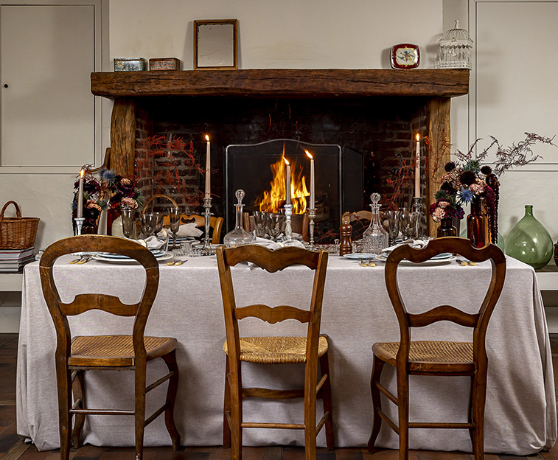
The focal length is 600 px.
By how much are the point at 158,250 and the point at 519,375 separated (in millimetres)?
1526

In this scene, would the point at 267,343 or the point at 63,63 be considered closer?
the point at 267,343

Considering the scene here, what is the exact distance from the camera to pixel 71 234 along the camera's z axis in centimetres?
461

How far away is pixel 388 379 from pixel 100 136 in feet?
10.2

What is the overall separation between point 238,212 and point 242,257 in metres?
0.71

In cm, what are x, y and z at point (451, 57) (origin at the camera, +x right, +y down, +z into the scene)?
(116, -117, 403)

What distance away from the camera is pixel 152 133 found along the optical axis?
4.65m

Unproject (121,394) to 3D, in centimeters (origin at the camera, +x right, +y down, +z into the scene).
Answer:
(-63, 66, 241)

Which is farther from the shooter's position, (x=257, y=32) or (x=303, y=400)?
(x=257, y=32)

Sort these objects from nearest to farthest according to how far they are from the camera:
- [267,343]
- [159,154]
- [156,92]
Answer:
[267,343] < [156,92] < [159,154]

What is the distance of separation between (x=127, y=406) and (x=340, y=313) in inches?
37.1

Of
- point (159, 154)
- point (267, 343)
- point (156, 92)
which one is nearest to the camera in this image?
point (267, 343)

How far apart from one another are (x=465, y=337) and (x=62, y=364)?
4.97 ft

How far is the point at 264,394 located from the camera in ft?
6.83

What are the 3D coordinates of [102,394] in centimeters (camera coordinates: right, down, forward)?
(-71, 66, 241)

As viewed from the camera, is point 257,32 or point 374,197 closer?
point 374,197

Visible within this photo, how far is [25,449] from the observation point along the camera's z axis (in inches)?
94.9

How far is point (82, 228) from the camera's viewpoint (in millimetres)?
2868

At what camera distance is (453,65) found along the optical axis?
4.02m

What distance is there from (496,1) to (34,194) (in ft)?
12.2

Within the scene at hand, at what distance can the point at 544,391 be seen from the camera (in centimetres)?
229

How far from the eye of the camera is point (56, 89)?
4540 mm

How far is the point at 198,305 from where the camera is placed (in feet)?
7.71
